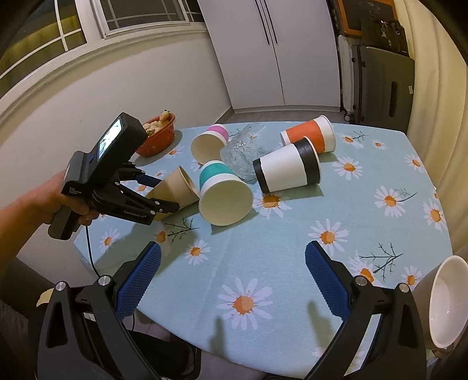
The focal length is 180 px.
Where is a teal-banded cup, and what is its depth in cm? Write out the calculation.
Pixel: (226, 198)
Edges: (200, 192), (252, 194)
Span in pixels = √((252 − 200)² + (194 − 192)²) = 52 px
Real span ≈ 6.9 cm
Depth = focal length × real span ÷ span in pixels = 180 × 6.9 ÷ 52 = 23.9 cm
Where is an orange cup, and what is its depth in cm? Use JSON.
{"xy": [319, 129], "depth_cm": 26.8}
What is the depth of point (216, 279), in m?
0.208
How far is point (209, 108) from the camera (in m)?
1.328
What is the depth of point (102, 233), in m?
0.326
